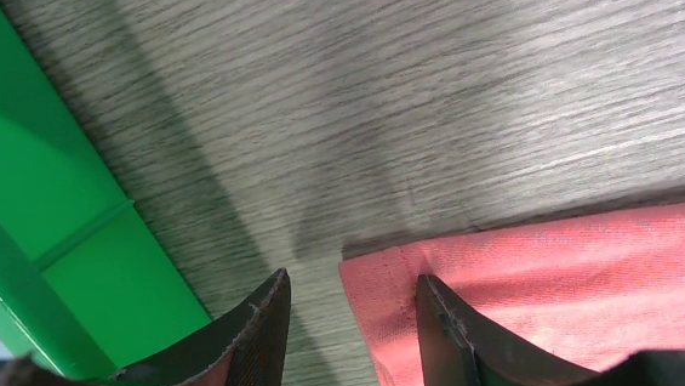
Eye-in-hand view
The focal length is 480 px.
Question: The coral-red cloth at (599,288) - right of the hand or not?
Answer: Yes

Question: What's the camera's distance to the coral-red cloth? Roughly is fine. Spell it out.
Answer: Fourteen centimetres

